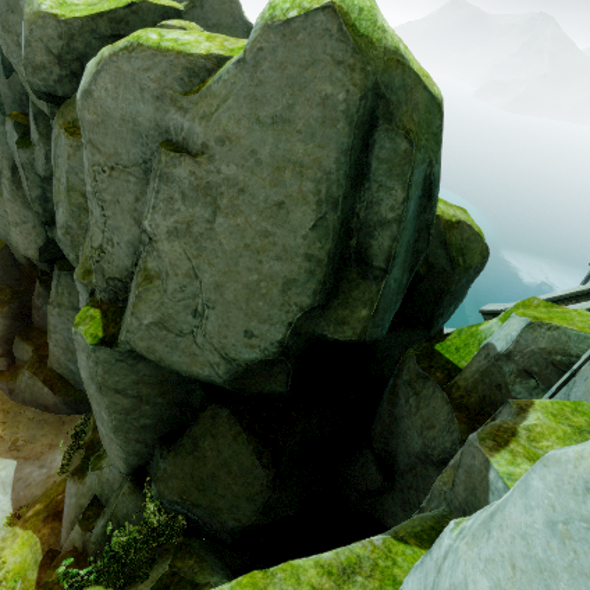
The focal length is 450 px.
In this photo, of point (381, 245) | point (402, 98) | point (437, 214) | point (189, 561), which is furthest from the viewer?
point (437, 214)

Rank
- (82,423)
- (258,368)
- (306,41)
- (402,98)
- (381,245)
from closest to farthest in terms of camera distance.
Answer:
(306,41)
(402,98)
(381,245)
(258,368)
(82,423)

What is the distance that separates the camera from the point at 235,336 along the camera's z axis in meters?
6.41

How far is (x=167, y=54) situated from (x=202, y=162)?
1.38 m

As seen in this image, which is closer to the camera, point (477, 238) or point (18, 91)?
point (477, 238)

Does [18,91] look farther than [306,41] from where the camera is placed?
Yes

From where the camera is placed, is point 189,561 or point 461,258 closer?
point 189,561

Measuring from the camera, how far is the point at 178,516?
8.15m

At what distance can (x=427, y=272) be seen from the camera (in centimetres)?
966

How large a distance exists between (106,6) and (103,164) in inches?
197

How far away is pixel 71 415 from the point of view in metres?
19.4

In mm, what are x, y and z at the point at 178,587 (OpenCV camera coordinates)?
(-1870, 4714, 6658)

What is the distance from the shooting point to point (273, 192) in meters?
5.64

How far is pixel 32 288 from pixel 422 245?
20.1m

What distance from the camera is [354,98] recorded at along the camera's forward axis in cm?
515

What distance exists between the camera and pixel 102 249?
713 cm

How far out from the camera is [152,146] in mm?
6178

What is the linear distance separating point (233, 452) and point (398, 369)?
3494mm

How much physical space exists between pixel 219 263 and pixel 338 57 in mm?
2784

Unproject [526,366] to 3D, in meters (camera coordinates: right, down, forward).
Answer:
(3.29, 1.05, 6.58)

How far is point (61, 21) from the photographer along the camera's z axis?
8.76 meters

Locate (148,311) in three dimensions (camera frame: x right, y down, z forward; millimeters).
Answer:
(-2231, 255, 6580)

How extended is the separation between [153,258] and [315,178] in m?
2.66
